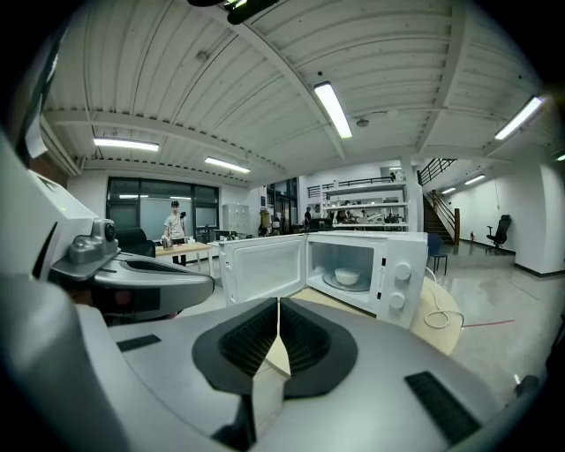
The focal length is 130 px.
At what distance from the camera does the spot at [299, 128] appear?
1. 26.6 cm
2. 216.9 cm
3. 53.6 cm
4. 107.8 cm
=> 2
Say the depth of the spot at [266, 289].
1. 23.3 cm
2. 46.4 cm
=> 2
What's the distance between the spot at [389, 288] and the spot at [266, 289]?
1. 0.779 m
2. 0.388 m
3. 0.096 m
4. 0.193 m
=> 2
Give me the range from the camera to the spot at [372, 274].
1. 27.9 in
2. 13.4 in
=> 2
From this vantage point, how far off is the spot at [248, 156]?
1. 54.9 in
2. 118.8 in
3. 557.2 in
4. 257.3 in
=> 2
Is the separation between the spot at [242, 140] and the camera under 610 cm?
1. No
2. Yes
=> 2
